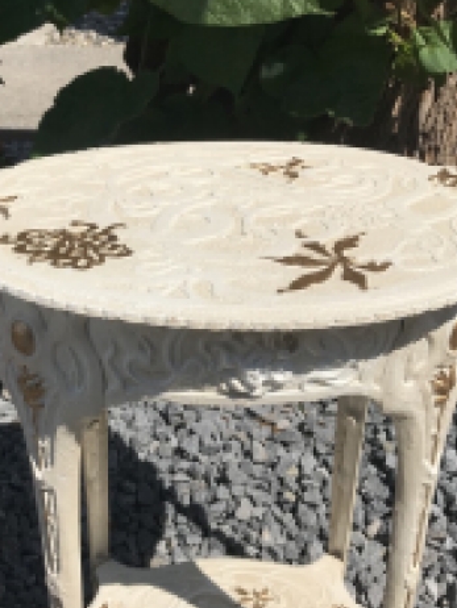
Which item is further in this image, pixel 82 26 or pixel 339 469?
pixel 82 26

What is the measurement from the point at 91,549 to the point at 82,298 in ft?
3.24

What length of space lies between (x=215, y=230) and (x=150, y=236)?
8 centimetres

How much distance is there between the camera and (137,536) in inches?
72.3

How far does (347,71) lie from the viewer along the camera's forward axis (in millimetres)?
1590

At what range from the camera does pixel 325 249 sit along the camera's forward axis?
98cm

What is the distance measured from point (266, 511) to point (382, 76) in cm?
89

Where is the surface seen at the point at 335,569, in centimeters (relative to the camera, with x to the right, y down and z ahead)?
(20, 49, 168)

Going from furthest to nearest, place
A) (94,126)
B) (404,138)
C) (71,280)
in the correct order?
(404,138), (94,126), (71,280)

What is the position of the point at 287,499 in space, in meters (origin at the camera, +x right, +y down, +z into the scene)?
(0.12, 0.40, 1.85)

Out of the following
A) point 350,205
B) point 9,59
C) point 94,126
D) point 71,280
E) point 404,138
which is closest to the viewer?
point 71,280

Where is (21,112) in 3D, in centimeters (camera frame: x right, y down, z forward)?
(-102, -95, 436)

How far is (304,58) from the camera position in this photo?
5.31 feet

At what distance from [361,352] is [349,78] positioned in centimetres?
79

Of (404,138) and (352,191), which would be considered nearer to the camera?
(352,191)

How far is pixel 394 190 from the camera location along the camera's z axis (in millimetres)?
1179

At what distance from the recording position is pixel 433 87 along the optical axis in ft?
6.20

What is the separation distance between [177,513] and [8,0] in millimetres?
1054

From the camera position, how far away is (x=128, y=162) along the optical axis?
4.19 ft

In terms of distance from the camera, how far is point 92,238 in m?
1.00

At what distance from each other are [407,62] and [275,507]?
918 millimetres

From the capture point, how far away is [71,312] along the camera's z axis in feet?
2.84

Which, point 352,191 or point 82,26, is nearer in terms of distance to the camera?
point 352,191
